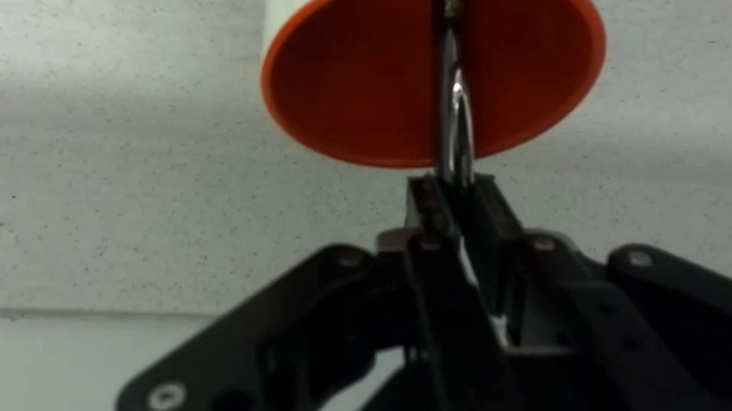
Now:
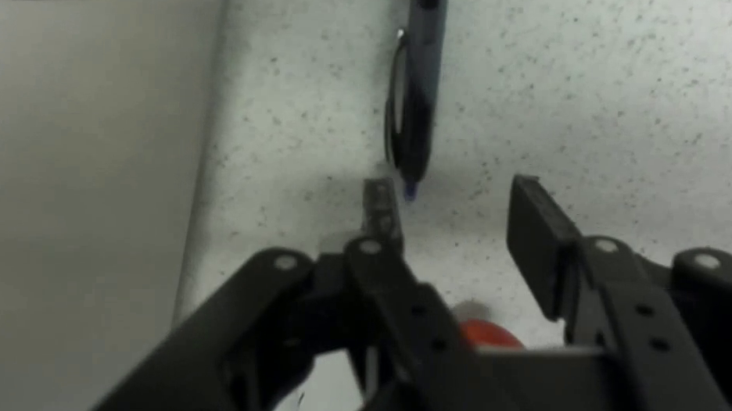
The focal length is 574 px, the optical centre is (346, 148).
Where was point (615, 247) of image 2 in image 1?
on the gripper
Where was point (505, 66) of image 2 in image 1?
out of view
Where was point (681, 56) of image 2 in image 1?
out of view
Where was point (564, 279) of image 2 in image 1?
on the gripper
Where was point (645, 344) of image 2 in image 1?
on the gripper
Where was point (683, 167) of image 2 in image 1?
out of view
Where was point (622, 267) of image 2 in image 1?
on the gripper
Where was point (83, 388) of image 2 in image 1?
out of view
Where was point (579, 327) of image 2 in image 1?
on the gripper
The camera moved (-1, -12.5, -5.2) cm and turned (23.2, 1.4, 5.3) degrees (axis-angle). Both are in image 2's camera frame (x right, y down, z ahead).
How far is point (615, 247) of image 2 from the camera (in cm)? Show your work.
Same point in image 1: it moves with the camera, so can't triangulate
Estimated depth ≈ 12.6 cm
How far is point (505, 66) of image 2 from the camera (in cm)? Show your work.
Same point in image 1: out of view, so can't triangulate
Estimated depth ≈ 17.7 cm
